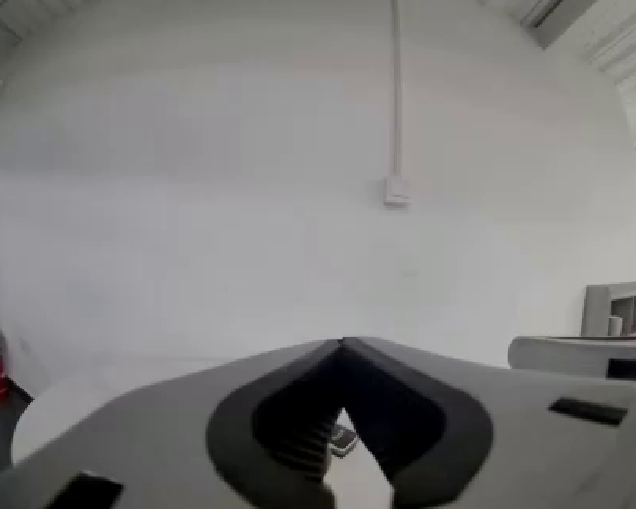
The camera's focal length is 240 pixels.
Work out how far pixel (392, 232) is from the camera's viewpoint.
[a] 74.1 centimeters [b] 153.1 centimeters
[a] 74.1 centimeters
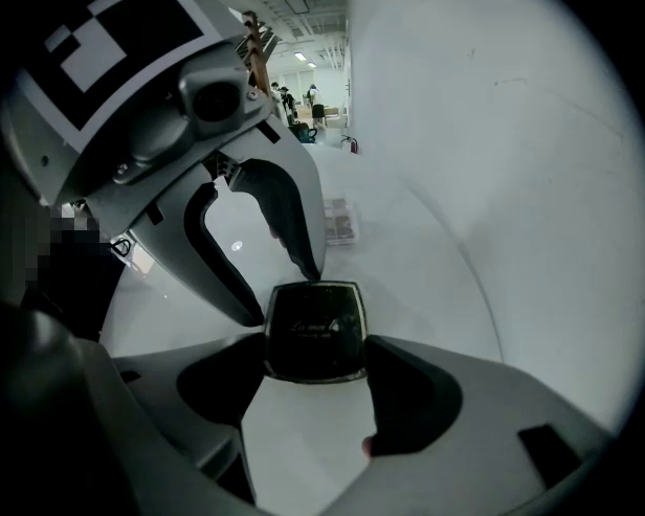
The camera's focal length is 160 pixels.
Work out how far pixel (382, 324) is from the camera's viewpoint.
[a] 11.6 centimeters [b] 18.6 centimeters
[a] 11.6 centimeters
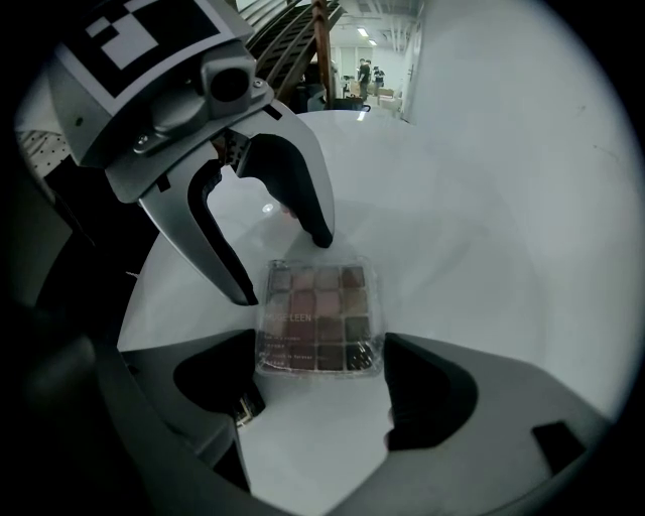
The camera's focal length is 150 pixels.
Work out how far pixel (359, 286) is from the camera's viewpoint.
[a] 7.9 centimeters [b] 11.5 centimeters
[b] 11.5 centimeters
